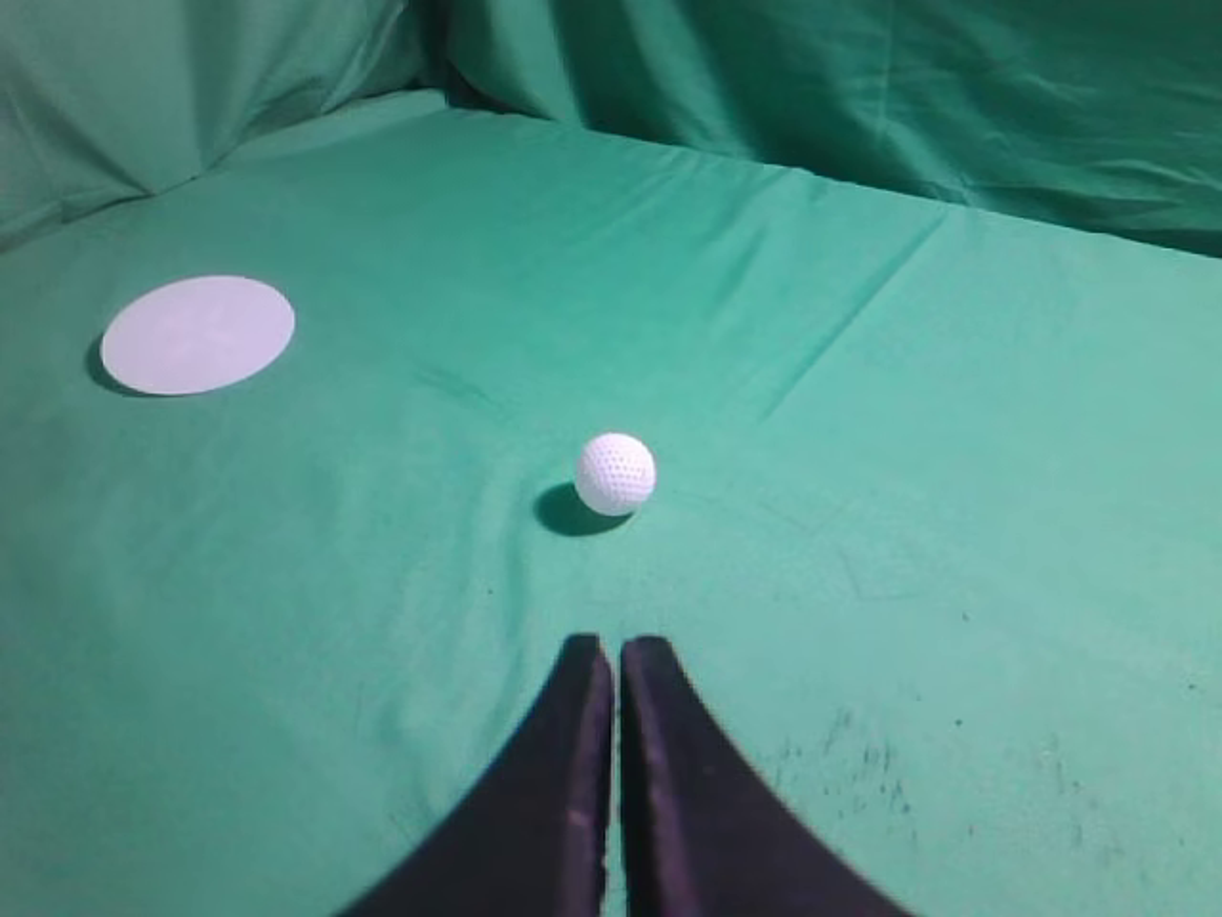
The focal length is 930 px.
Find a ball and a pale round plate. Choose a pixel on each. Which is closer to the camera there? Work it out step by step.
Ball: at (617, 472), depth ≈ 42.8 cm
Pale round plate: at (197, 335), depth ≈ 60.8 cm
Compare the depths: 42.8 < 60.8
Closer: ball
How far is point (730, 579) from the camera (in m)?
0.416
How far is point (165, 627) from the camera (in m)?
0.426
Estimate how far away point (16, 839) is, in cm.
35.1
